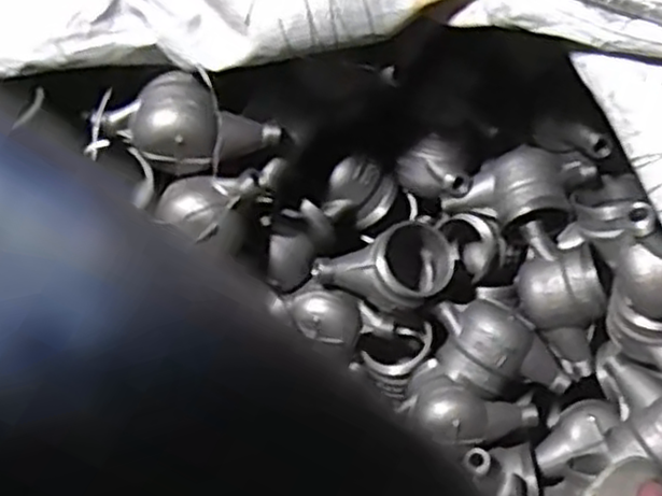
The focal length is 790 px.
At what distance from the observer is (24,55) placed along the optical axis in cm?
64.5

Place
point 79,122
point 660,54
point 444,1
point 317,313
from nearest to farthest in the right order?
point 660,54
point 444,1
point 79,122
point 317,313

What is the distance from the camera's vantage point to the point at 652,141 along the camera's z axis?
0.542 m

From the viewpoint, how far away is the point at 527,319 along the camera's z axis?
76.6 centimetres

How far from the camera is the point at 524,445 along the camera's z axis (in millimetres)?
779

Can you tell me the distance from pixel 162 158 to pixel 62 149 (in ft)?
0.265

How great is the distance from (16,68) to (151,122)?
0.109m

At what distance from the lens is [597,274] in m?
0.726

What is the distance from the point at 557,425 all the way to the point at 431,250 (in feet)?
0.742

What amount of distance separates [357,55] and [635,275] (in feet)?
0.998

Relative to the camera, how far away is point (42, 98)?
2.245ft

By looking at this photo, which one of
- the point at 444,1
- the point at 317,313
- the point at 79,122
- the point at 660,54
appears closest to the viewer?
the point at 660,54

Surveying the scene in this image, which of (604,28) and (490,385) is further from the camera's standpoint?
(490,385)

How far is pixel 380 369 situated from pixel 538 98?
1.098ft

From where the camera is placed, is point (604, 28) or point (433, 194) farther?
point (433, 194)

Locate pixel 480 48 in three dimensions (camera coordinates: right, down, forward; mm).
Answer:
(147, -195, 767)

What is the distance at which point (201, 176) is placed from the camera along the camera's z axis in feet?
2.345

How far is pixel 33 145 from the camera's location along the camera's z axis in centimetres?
66.8

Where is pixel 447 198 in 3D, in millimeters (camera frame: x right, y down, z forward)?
(123, -52, 826)

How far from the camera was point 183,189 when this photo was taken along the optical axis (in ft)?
2.360

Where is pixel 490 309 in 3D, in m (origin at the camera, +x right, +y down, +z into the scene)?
(0.158, 0.061, 0.771)

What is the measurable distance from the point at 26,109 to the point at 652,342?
570mm

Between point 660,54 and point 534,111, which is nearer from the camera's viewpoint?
point 660,54
